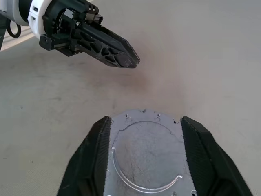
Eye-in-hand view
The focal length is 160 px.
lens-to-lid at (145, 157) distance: 11.9 centimeters.
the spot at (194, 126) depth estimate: 8.8 centimeters.
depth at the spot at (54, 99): 22.1 centimeters.
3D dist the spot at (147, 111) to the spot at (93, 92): 11.2 centimeters.
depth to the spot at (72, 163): 6.9 centimeters.
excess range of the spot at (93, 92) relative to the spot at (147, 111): 8.9 centimeters.
